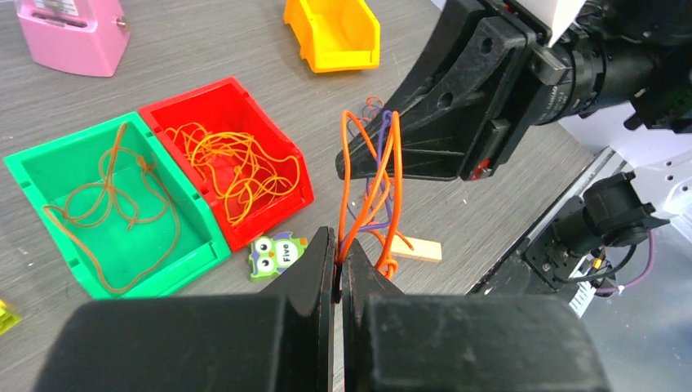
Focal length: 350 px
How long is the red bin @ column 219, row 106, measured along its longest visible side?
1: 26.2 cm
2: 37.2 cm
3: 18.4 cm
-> 3
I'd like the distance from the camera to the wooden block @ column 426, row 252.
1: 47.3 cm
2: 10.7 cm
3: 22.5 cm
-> 1
